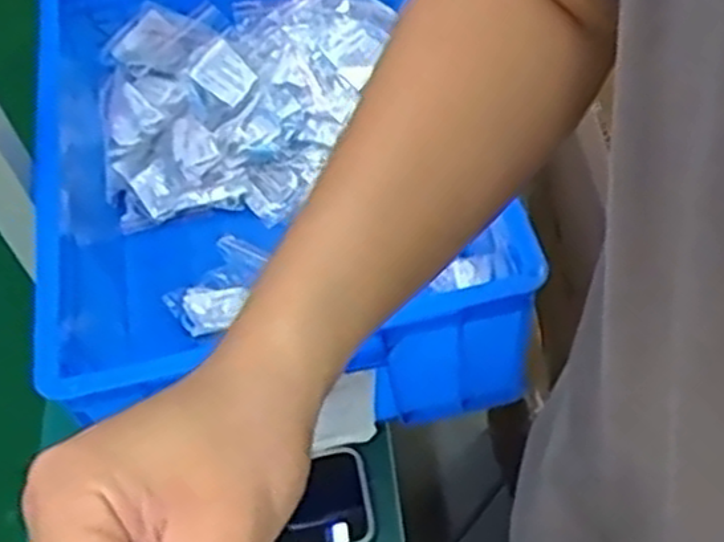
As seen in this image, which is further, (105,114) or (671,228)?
(105,114)

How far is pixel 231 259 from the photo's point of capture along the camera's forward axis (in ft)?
2.65

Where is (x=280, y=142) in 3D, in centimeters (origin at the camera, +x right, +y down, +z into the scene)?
(-7.9, -12.5, 87.5)

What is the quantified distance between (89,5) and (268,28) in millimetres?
172

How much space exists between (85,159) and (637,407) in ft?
2.27

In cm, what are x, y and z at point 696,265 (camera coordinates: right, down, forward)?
(9.8, -0.2, 25.9)

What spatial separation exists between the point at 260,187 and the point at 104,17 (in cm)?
22.5

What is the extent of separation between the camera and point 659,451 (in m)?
0.29

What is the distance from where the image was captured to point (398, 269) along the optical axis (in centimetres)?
36.4

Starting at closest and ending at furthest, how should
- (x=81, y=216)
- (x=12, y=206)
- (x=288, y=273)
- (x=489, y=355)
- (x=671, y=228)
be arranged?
1. (x=671, y=228)
2. (x=288, y=273)
3. (x=489, y=355)
4. (x=81, y=216)
5. (x=12, y=206)

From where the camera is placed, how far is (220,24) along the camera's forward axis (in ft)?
2.98

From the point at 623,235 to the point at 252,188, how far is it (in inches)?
24.77

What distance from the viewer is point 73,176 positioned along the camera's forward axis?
2.817 feet

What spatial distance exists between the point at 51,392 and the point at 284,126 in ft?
1.25

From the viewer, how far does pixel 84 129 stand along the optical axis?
2.878ft

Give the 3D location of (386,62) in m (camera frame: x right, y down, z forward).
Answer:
(0.011, -0.093, 0.398)

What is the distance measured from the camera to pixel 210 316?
0.80 meters

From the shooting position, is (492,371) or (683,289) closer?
(683,289)

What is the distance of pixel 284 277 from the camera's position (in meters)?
0.34

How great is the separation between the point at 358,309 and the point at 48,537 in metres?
0.14

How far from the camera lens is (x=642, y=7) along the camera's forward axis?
258 millimetres

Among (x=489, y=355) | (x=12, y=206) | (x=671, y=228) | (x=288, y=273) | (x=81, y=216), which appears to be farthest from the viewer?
(x=12, y=206)

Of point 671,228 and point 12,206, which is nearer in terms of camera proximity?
point 671,228
